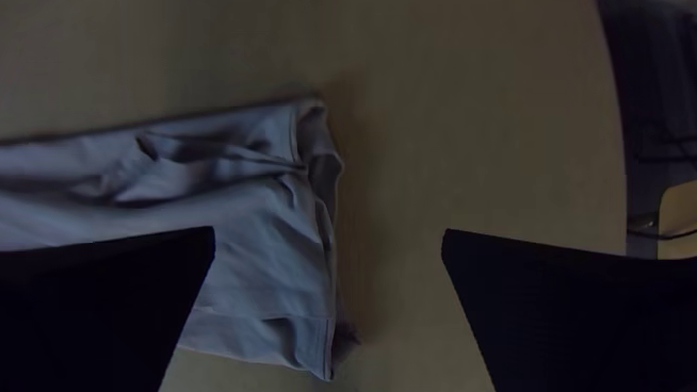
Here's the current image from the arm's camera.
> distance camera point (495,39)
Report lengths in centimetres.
Roughly 28.4 centimetres from the viewpoint.
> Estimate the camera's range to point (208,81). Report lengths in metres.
0.278 metres from the camera.
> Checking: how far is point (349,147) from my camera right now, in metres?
The camera is 0.286 metres from point (349,147).
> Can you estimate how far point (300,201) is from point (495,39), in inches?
About 8.5 inches.
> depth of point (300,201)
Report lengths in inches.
Depth: 9.8 inches.
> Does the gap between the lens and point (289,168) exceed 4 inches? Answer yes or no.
Yes
